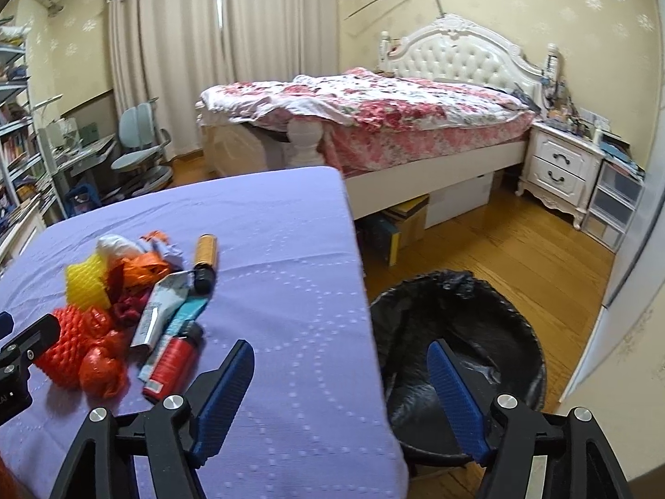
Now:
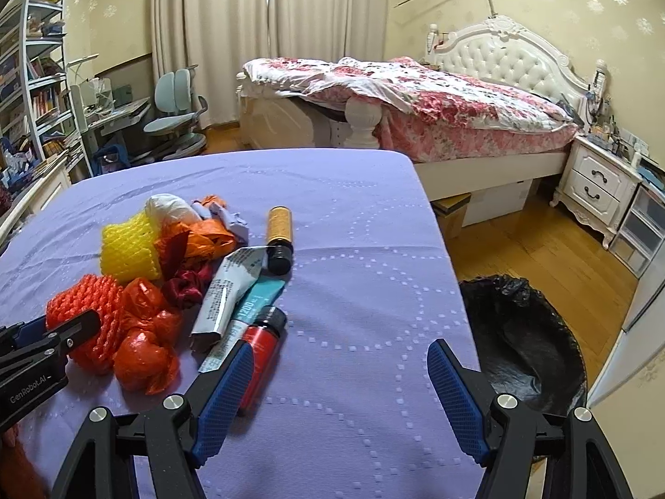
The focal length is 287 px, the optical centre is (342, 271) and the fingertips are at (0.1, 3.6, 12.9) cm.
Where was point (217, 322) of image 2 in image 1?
[148, 336]
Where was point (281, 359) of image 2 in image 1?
[199, 364]
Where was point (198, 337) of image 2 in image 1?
[138, 349]
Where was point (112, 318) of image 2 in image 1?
[78, 340]
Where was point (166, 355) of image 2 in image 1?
[117, 365]
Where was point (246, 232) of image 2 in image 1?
[180, 260]
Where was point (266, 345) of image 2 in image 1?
[184, 352]
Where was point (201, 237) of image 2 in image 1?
[140, 269]
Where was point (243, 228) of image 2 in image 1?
[177, 257]
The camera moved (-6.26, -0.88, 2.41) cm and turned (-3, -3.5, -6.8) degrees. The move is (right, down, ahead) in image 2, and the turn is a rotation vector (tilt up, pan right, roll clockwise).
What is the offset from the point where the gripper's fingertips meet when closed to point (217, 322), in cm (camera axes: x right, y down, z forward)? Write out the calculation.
Same point in image 1: (148, 336)
Lens distortion: too large to triangulate
Estimated depth: about 16.0 cm
Right of the camera: about -7.5 cm
Down from the camera: about 3.1 cm
From the fingertips = (right, down, depth) - fingertips = (-7.5, 3.1, 16.0) - (0.1, 3.6, 12.9) = (-7.6, -0.5, 3.1) cm
Between the fingers? no
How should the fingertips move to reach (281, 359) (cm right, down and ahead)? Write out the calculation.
Same point in image 1: (199, 364)
Lens distortion: too large to triangulate
Estimated depth: about 17.2 cm
Right of the camera: about -3.8 cm
Down from the camera: about 5.5 cm
From the fingertips = (right, down, depth) - fingertips = (-3.8, 5.5, 17.2) - (0.1, 3.6, 12.9) = (-3.9, 1.9, 4.3) cm
Between the fingers? no
